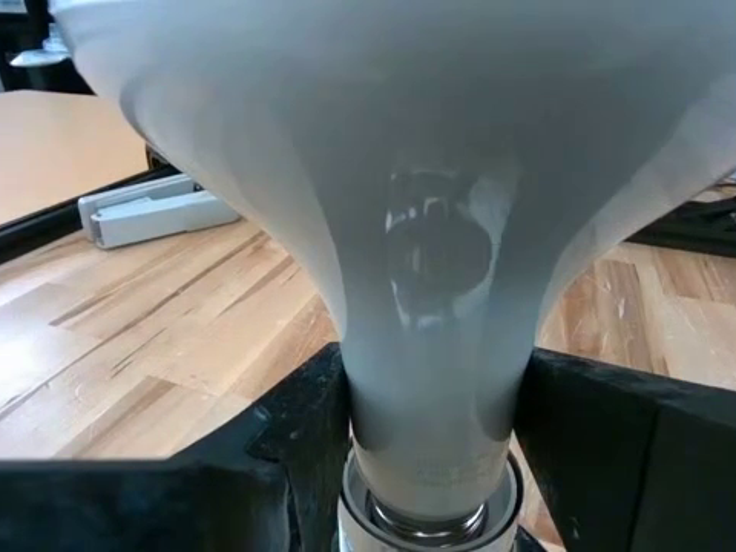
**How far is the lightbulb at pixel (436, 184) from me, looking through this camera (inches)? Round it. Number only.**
2

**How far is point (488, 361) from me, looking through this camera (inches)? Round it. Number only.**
3

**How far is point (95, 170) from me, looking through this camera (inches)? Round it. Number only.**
22

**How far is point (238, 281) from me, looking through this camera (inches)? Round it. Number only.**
13

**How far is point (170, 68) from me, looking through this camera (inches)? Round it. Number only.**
2

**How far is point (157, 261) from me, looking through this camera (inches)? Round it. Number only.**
14

